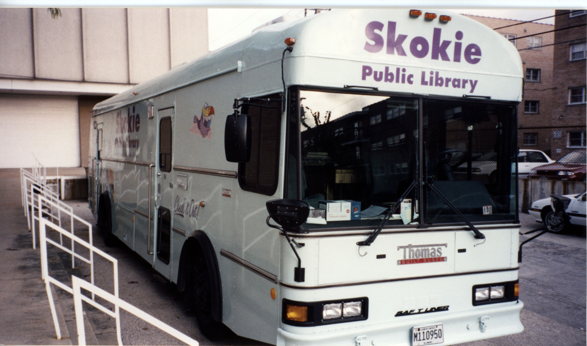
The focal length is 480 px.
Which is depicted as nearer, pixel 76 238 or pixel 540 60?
pixel 76 238

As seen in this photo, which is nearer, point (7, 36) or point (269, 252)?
point (269, 252)

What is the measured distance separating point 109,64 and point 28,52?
309 cm

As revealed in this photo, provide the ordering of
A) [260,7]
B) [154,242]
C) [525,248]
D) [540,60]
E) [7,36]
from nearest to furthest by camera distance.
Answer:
[260,7] < [154,242] < [525,248] < [7,36] < [540,60]

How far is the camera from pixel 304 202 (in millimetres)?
3066

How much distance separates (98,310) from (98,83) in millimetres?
17225

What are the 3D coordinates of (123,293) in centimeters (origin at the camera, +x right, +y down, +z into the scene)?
(-223, 158, 630)

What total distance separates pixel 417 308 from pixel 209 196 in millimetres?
2130

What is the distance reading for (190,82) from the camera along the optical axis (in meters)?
4.97

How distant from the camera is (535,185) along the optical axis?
1366 cm

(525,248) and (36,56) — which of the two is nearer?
(525,248)

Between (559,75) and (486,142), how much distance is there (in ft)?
75.8

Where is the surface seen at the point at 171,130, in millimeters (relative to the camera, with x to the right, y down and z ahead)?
(-1403, -493, 5520)

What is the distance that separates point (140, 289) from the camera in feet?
21.2

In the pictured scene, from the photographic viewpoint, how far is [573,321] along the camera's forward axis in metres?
5.43

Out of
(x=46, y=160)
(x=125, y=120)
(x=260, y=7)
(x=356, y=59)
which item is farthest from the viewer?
(x=46, y=160)

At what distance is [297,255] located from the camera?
3135 millimetres

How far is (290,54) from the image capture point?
3258mm

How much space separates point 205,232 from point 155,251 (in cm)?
174

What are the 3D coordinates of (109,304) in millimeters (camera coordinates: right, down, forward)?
(-2280, 1632, 5953)

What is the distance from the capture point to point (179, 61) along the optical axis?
20984mm

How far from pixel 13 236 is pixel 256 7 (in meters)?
7.00

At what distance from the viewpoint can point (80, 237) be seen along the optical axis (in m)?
9.78
